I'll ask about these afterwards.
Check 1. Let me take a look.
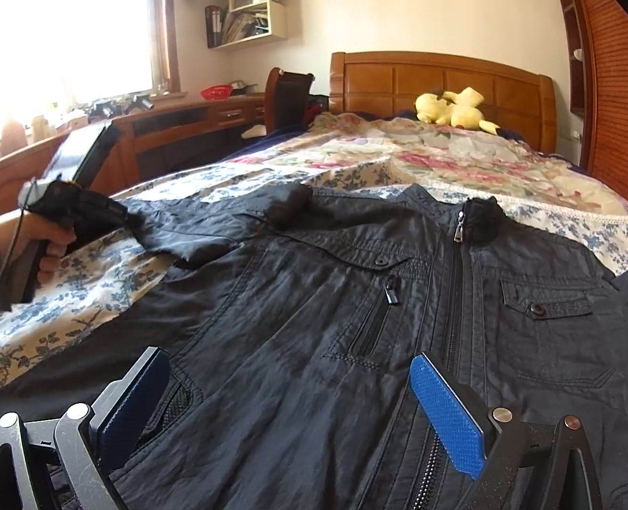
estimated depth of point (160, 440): 11.6 centimeters
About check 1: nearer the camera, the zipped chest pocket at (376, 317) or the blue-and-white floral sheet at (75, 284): The zipped chest pocket
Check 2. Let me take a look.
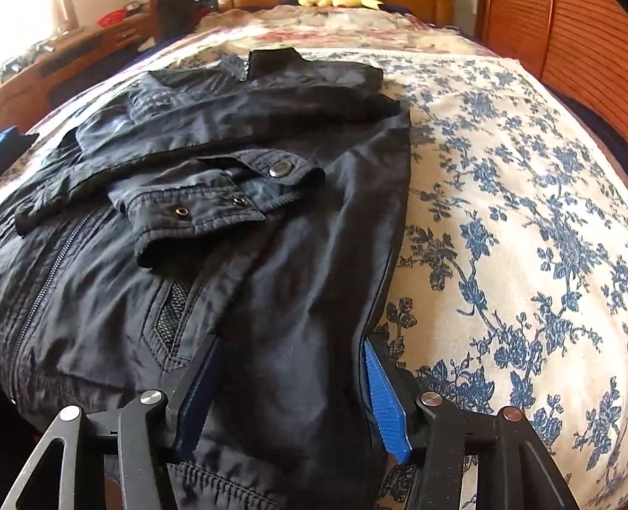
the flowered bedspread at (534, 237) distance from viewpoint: 17.9 centimeters
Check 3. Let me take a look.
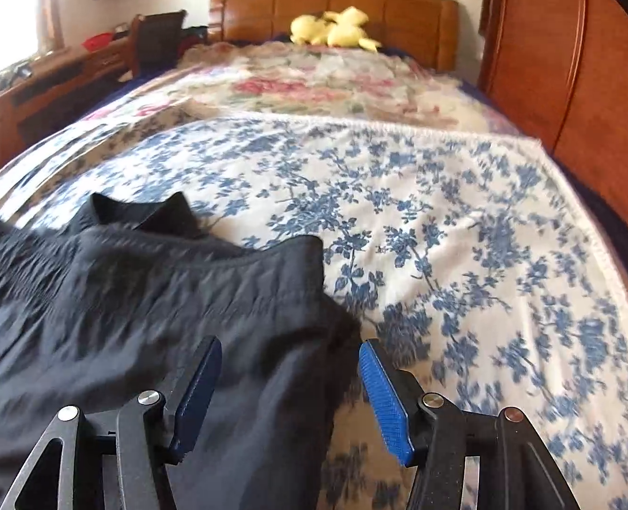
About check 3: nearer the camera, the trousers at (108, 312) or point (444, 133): The trousers at (108, 312)
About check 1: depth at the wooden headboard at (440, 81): 137.9 centimeters
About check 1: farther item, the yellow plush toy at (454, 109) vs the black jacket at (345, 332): The yellow plush toy
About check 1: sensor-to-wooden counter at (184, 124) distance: 125.2 centimeters
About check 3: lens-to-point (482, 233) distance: 30.6 centimeters
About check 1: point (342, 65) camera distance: 158.7 centimeters
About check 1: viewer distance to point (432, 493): 9.1 centimeters
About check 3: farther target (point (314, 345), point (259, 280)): Point (259, 280)
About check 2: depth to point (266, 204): 19.0 centimeters
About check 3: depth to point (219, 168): 39.3 centimeters
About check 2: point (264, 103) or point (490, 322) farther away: Point (264, 103)
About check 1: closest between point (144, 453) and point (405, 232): Point (144, 453)
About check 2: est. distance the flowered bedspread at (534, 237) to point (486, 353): 11.7 centimeters
